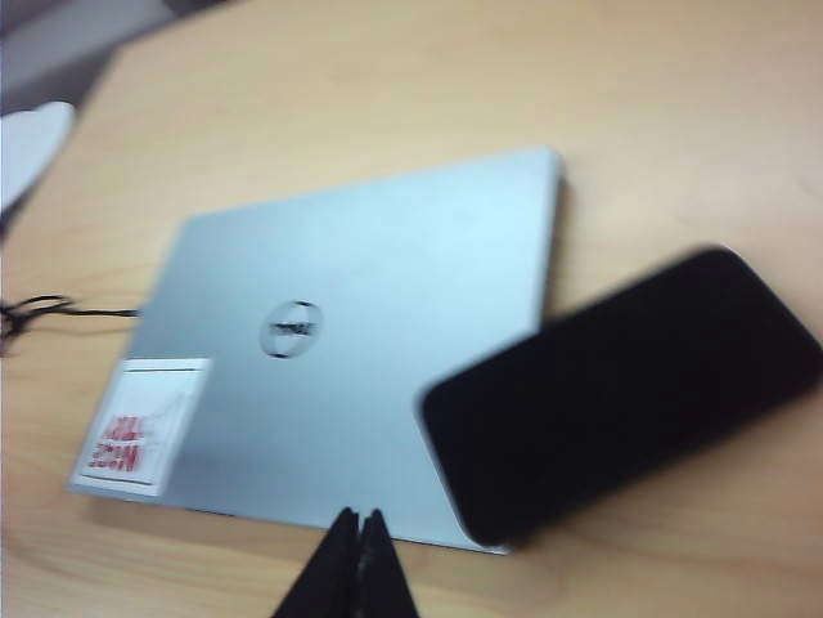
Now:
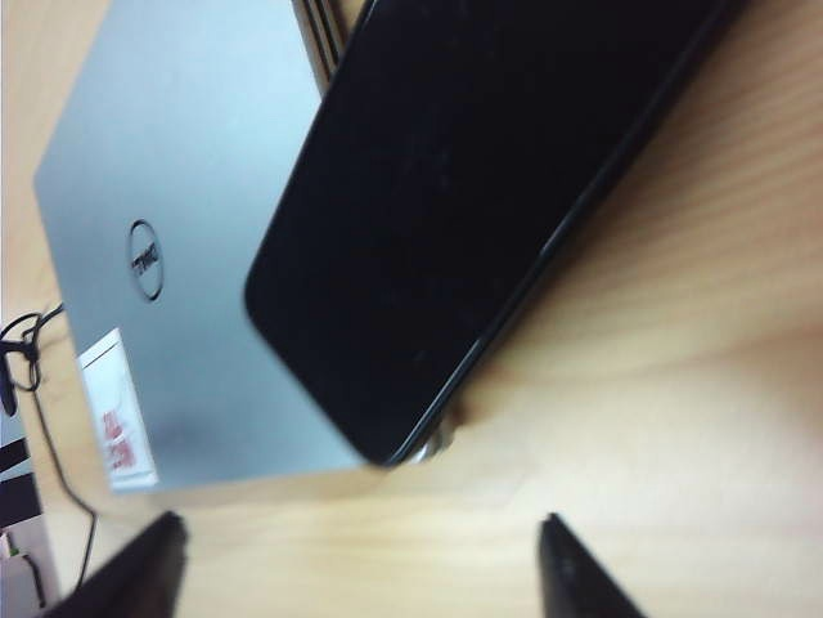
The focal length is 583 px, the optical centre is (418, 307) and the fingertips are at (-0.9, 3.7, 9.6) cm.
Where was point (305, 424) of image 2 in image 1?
[403, 497]
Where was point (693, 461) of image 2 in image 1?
out of view
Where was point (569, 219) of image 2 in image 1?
[667, 452]
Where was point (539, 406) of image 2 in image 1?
[587, 554]
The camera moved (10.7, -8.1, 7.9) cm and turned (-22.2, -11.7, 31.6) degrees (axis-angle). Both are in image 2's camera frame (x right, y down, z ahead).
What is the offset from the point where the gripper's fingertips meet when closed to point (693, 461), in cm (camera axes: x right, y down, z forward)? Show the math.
Same point in image 1: out of view, so can't triangulate
Depth by eye ~ 13.3 cm
Right of the camera = (x - centre x) * depth / focal length = (693 - 418) * 13.3 / 583 = 6.3 cm
Down from the camera = (y - centre y) * depth / focal length = (461 - 307) * 13.3 / 583 = 3.5 cm
Offset = (right, down, depth) - fingertips = (6.3, 3.5, 13.3) - (-0.9, 3.7, 9.6) = (7.2, -0.2, 3.7) cm
Between the fingers? no
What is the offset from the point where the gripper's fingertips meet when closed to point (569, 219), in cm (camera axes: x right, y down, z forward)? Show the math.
Same point in image 1: (667, 452)
Lens distortion: small
With the camera's turn undone = (667, 452) rotated by (22.2, 11.7, -31.6) degrees = (810, 25)
Disparity in x = 810 - 569 = 241 px
Pixels from centre = 810 - 418 = 392 px
Depth = (focal length * move right - pixels from centre * move ahead) / disparity = (583 * 10.7 - 392 * 7.9) / 241 = (6238.1 - 3096.8) / 241 = 3141.3 / 241 = 13.0 cm
Right of the camera = (x - centre x) * depth / focal length = (569 - 418) * 13.0 / 583 = 3.4 cm
Down from the camera = (y - centre y) * depth / focal length = (219 - 307) * 13.0 / 583 = -2.0 cm
Offset = (right, down, depth) - fingertips = (3.4, -2.0, 13.0) - (-0.9, 3.7, 9.6) = (4.3, -5.7, 3.4) cm
Between the fingers? no
